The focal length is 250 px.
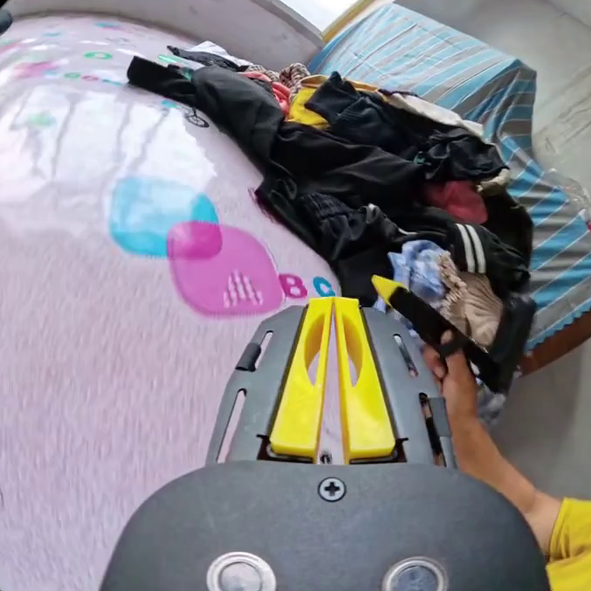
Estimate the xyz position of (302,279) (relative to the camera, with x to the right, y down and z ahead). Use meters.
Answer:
(0.010, -0.025, 0.381)

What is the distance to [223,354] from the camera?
9.32 inches

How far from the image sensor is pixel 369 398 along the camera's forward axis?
7.2 centimetres

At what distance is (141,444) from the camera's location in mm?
147

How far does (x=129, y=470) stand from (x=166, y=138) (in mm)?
480

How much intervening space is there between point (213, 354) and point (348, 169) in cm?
49.3

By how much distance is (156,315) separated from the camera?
21.5 centimetres

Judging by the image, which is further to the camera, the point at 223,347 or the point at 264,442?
the point at 223,347

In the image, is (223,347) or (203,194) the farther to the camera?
(203,194)

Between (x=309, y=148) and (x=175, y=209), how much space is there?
37.6 centimetres

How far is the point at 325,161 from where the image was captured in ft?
1.755

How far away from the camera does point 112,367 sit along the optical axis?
16.6 cm

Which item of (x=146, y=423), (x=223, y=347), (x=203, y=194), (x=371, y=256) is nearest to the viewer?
(x=146, y=423)

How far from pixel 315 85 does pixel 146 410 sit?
87.8cm

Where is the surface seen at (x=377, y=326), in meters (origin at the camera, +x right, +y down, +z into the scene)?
(0.035, 0.013, 0.100)

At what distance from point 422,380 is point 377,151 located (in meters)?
0.608

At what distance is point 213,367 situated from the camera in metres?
0.222

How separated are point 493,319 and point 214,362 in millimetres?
542

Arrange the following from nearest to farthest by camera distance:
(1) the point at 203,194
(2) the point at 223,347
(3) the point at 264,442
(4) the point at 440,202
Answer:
(3) the point at 264,442
(2) the point at 223,347
(1) the point at 203,194
(4) the point at 440,202

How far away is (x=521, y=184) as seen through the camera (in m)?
0.721

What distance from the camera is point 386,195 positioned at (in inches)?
19.80

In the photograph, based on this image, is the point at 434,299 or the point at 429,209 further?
the point at 429,209

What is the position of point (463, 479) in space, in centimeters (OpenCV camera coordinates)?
(4.0, 4.5, 4.0)
